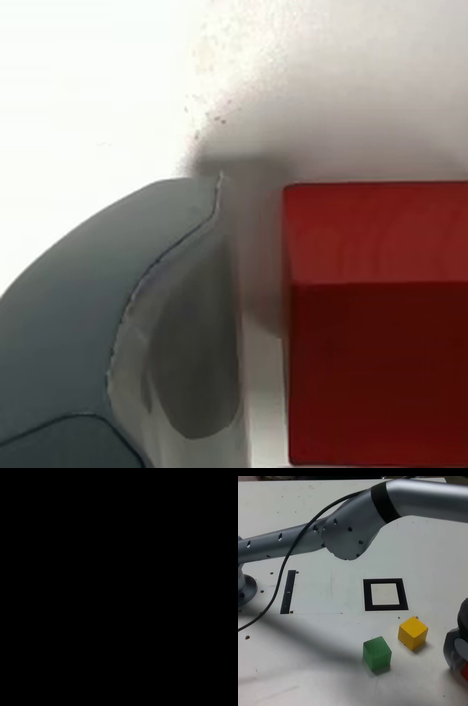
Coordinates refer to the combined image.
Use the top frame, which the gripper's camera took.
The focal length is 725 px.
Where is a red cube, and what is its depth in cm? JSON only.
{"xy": [408, 335], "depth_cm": 11.9}
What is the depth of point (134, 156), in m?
0.147
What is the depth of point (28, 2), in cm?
13.4
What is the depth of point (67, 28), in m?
0.136
